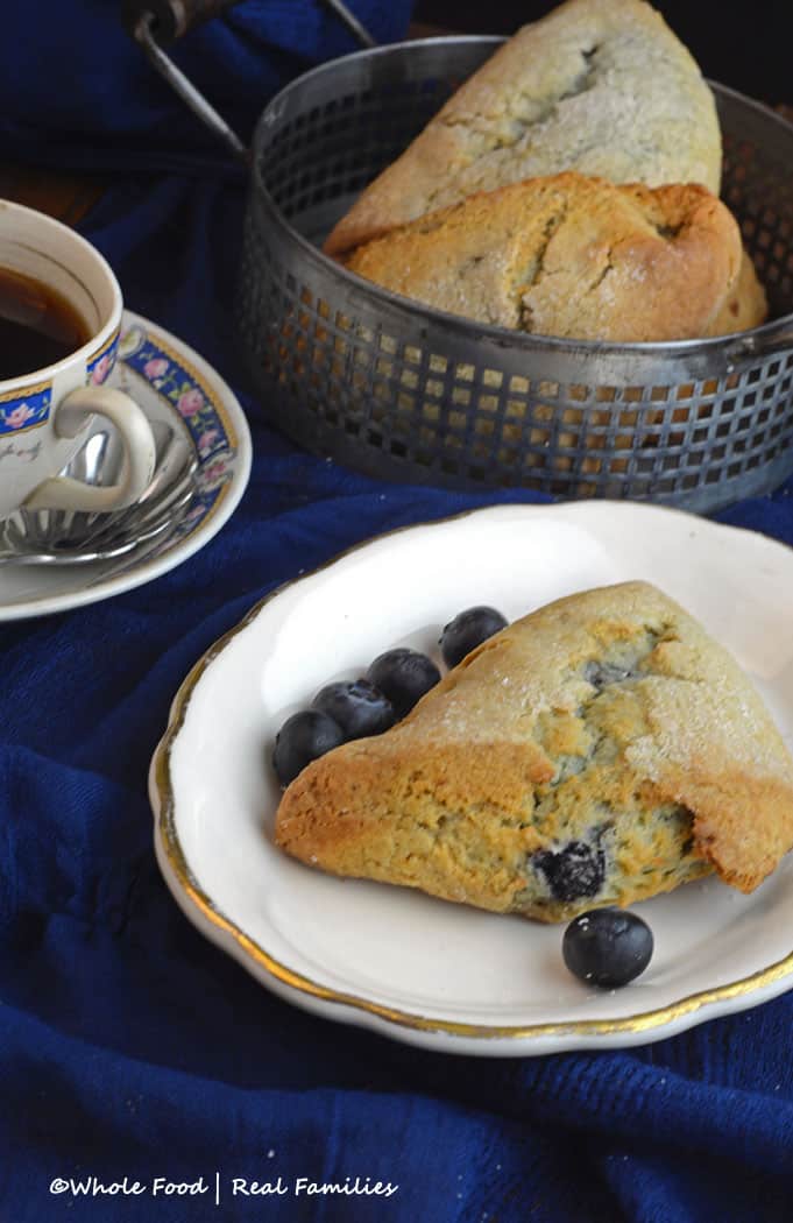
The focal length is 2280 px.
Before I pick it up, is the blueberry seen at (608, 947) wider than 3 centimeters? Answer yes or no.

no

